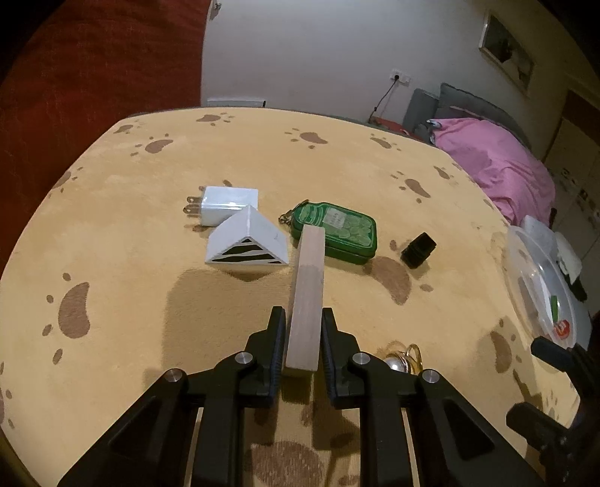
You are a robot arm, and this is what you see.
In real life, the white triangular box is about 55 mm long.
The true width of the white triangular box is 39 mm.
In camera coordinates, the pale wooden block at (303,339) has a depth of 100 mm.
The z-distance from the camera to the white triangular box is 135 mm.
In this image, the depth of the small black cap is roughly 171 mm.
